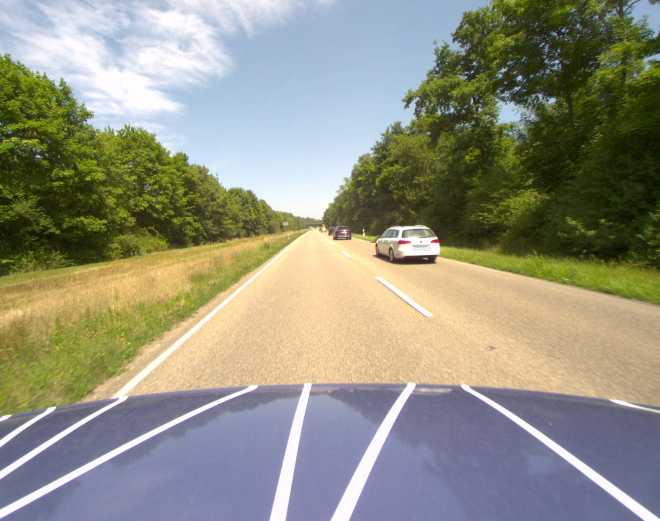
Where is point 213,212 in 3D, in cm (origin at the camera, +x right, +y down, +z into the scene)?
(-1972, -807, 4946)

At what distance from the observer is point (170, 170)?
110 ft

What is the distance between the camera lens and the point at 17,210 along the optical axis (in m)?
15.9

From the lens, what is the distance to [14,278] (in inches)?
593

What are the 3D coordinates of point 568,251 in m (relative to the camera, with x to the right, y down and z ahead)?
(9.38, -0.44, 12.93)

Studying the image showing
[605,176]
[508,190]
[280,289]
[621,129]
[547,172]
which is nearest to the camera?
[280,289]

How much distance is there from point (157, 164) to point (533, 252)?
34.5 m

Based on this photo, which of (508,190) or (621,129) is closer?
(621,129)

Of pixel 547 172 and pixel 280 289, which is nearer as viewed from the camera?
pixel 280 289

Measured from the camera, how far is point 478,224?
19.7 m

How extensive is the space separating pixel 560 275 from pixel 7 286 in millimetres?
20215

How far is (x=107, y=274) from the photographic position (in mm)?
14178

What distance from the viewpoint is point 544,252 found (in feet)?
44.8

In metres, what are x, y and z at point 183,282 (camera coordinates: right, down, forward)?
(-4.28, 0.62, 8.72)

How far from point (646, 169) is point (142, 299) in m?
15.3

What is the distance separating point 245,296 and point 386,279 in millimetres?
4250

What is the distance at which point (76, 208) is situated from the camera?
72.8 feet

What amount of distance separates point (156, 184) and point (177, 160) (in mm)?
7649

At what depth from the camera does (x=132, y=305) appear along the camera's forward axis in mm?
6765

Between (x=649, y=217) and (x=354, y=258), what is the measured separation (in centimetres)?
1006

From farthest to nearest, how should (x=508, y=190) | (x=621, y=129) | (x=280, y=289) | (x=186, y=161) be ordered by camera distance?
1. (x=186, y=161)
2. (x=508, y=190)
3. (x=621, y=129)
4. (x=280, y=289)

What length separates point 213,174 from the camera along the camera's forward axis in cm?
5631

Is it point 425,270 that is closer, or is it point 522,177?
point 425,270
